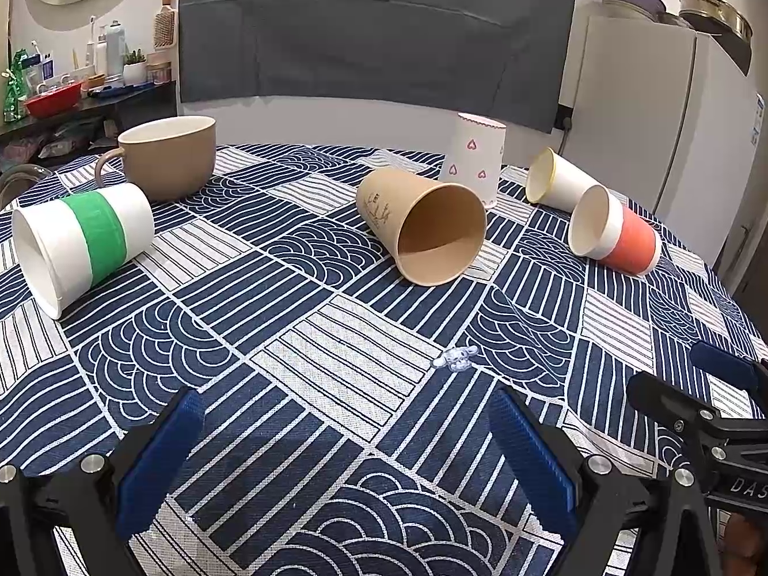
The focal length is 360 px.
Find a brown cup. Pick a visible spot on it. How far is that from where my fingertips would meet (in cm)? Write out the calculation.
Where the fingertips would meet: pixel (344, 383), depth ≈ 13.1 cm
Brown cup: pixel (423, 224), depth ≈ 26.2 cm
Ahead = object depth − fingertip depth = 26.2 − 13.1 = 13.1 cm
Right of the fingertips ≈ 6.0 cm
Down from the fingertips ≈ -8.5 cm
Straight-line distance = √(ahead² + right² + down²) = √(13.1² + 6.0² + (-8.5)²) = 16.7 cm
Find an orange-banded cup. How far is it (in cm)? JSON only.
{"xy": [613, 231], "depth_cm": 24.8}
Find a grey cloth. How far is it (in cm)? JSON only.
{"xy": [373, 25], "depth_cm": 74.5}
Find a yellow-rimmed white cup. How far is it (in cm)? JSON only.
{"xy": [559, 181], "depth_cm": 34.3}
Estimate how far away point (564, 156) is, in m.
0.981
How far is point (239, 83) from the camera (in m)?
0.830
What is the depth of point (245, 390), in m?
0.156
